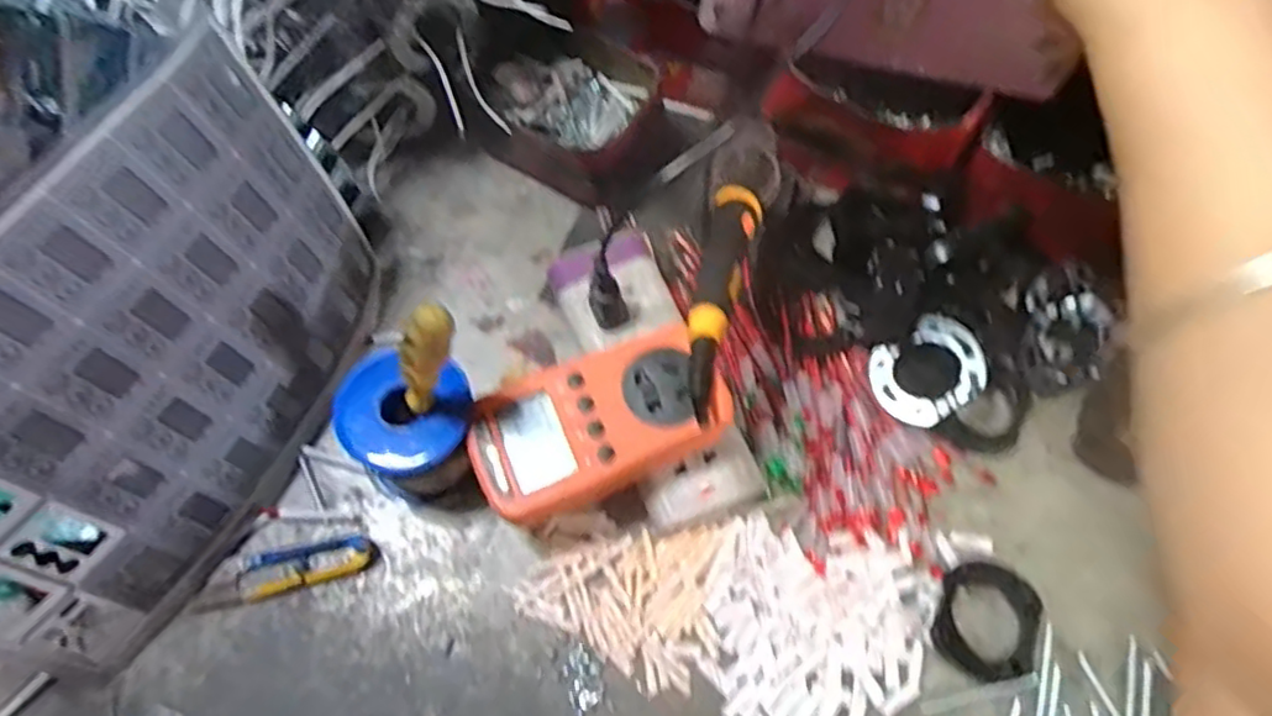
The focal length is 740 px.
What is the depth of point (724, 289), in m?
0.329
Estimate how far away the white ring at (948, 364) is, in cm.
41.4
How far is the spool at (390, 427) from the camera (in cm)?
38.5
